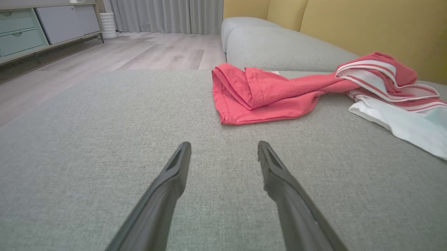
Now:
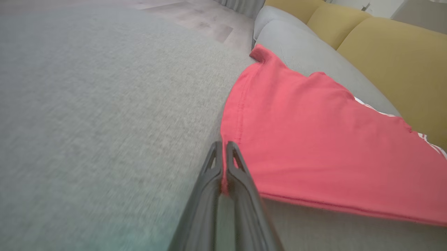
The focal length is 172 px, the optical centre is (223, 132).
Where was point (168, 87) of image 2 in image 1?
[149, 114]
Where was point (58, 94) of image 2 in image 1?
[84, 141]
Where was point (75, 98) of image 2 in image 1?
[94, 140]
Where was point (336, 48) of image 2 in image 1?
[298, 29]
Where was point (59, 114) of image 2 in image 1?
[88, 150]
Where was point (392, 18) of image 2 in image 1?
out of view
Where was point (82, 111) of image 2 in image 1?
[101, 145]
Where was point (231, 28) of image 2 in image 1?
[202, 50]
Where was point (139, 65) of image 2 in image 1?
[127, 107]
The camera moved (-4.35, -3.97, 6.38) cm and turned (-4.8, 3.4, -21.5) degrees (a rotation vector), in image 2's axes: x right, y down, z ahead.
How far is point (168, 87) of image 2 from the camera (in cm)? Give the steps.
Same point in image 1: (149, 114)
Lens distortion: small
Without the rotation = (149, 114) rotated by (4.8, -3.4, 21.5) degrees = (150, 70)
Shift in x = 150 - 168 = -18 px
Pixels from centre = 150 - 223 = -73 px
Depth = (focal length * move right - pixels from centre * move ahead) / shift = (172 * (-4.35) - (-73) * 6.38) / (-18) = (-748.2 - (-465.74)) / (-18) = -282.46 / (-18) = 15.7 cm
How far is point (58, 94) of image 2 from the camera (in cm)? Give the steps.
Same point in image 1: (84, 141)
Lens distortion: too large to triangulate
Estimated depth ≈ 11.6 cm
